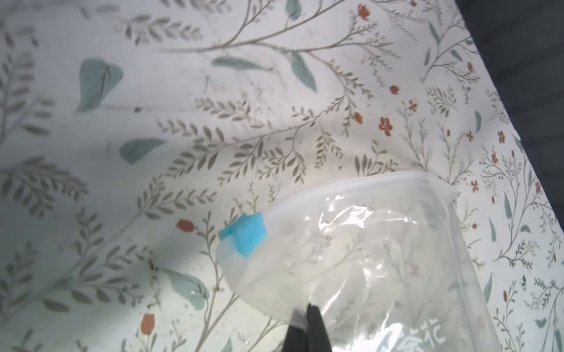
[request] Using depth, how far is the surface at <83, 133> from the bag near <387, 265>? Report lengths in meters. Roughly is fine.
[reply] Somewhere around 0.22 m.
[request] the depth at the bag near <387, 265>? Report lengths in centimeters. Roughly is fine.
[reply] About 19 cm from the camera.
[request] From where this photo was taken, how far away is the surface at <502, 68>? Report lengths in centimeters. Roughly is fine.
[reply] I'd estimate 33 cm.
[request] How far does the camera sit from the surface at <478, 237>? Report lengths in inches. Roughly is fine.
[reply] The camera is 9 in from the surface at <478, 237>.
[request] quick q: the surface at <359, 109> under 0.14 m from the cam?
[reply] No
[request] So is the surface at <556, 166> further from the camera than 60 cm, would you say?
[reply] No
